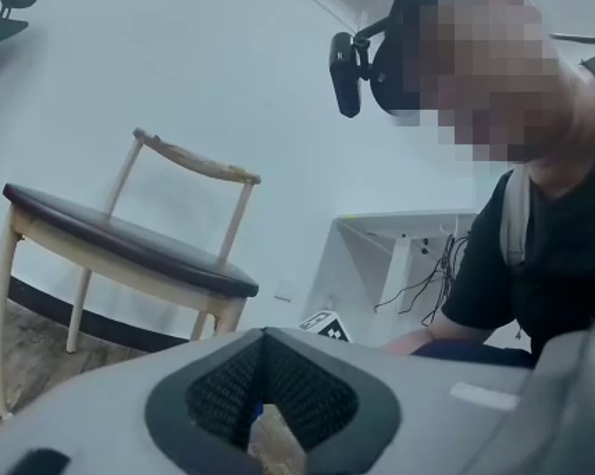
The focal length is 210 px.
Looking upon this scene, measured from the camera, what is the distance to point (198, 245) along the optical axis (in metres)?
0.68

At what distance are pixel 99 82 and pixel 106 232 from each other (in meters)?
0.79

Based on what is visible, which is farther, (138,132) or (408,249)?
(408,249)

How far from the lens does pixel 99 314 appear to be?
0.48 m

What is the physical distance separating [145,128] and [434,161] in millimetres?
2184

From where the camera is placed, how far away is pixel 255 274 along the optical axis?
812mm

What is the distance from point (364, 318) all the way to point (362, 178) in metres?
0.81

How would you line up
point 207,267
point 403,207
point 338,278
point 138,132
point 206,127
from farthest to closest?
point 403,207 → point 338,278 → point 206,127 → point 138,132 → point 207,267

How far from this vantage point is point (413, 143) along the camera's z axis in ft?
5.01

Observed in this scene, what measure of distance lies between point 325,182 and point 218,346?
986mm

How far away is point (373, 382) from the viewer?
6.4cm

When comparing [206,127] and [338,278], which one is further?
[338,278]

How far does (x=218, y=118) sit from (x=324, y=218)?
2.101ft

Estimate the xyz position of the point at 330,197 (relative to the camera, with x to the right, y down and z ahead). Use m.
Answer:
(0.161, -0.192, 1.020)

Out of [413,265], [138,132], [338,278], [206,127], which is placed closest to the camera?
[138,132]

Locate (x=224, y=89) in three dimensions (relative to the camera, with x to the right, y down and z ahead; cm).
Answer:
(-27.7, -61.1, 70.7)

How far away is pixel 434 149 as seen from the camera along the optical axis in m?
1.79

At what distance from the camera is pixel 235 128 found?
0.74 m

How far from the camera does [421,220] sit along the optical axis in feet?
2.28

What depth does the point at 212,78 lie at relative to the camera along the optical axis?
2.209 feet

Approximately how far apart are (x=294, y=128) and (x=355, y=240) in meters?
0.65

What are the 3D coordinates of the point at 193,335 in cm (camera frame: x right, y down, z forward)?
(-28.0, 28.1, 51.0)

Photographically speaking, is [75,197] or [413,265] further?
[413,265]
